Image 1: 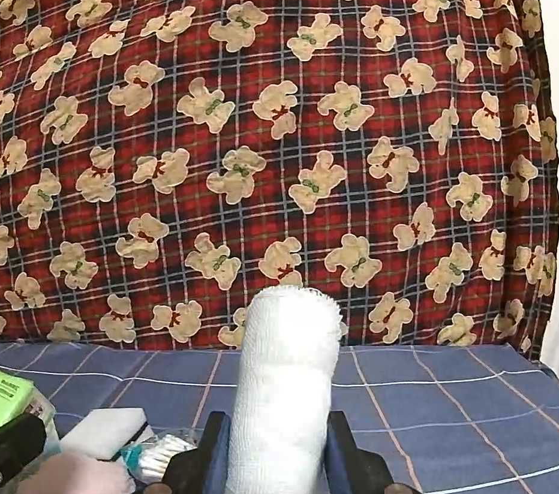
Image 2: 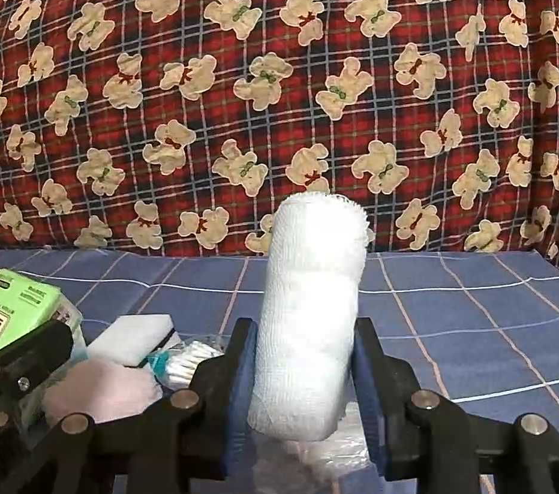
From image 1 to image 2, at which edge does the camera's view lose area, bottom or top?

top

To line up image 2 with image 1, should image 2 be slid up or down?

down

